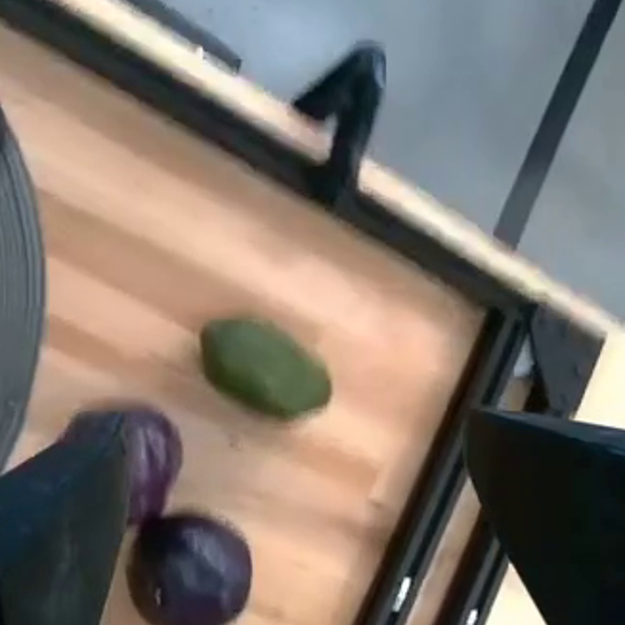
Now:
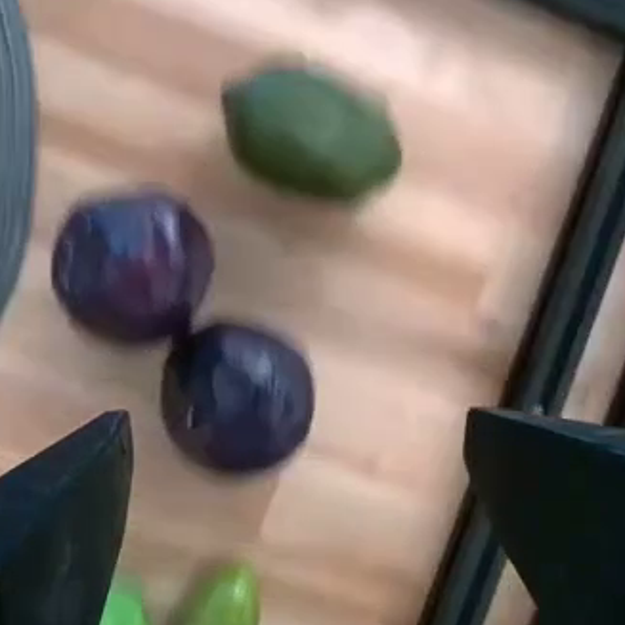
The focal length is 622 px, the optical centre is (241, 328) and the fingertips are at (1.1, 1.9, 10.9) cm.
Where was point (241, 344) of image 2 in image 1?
[202, 534]
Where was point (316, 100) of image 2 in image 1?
[273, 348]
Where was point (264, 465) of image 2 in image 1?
out of view
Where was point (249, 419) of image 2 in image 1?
[205, 598]
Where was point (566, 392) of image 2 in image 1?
[431, 559]
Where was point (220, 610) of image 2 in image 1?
out of view
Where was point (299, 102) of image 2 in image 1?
[262, 351]
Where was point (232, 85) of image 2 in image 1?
[210, 326]
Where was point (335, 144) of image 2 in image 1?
[285, 386]
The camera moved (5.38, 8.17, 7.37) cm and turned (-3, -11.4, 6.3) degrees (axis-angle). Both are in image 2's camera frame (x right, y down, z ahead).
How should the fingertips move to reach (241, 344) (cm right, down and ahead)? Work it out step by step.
In image 1: (202, 534)
Lens distortion: small
Corrected for the turn = (202, 534) rotated by (3, 11.4, -6.3) degrees = (347, 497)
Disparity in y = 497 - 344 = 153 px
Pixels from centre = 497 - 328 = 169 px
Depth = (focal length × move down - pixels from centre × move ahead) / disparity = (622 × 8.17 - 169 × 7.37) / 153 = (5081.74 - 1245.53) / 153 = 3836.21 / 153 = 25.1 cm
Right of the camera = (x - centre x) × depth / focal length = (241 - 241) × 25.1 / 622 = 0.0 cm
Down from the camera = (y - centre y) × depth / focal length = (344 - 328) × 25.1 / 622 = 0.6 cm
From the fingertips = (right, down, depth) - fingertips = (0.0, 0.6, 25.1) - (1.1, 1.9, 10.9) = (-1.1, -1.3, 14.2) cm
Between the fingers? no
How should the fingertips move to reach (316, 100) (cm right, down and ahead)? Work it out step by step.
In image 1: (273, 348)
Lens distortion: small
Corrected for the turn = (273, 348) rotated by (3, 11.4, -6.3) degrees = (400, 305)
Disparity in y = 305 - 100 = 205 px
Pixels from centre = 305 - 328 = -23 px
Depth = (focal length × move down - pixels from centre × move ahead) / disparity = (622 × 8.17 - (-23) × 7.37) / 205 = (5081.74 - (-169.51)) / 205 = 5251.25 / 205 = 25.6 cm
Right of the camera = (x - centre x) × depth / focal length = (316 - 241) × 25.6 / 622 = 3.1 cm
Down from the camera = (y - centre y) × depth / focal length = (100 - 328) × 25.6 / 622 = -9.4 cm
From the fingertips = (right, down, depth) - fingertips = (3.1, -9.4, 25.6) - (1.1, 1.9, 10.9) = (2.0, -11.3, 14.7) cm
Between the fingers? no
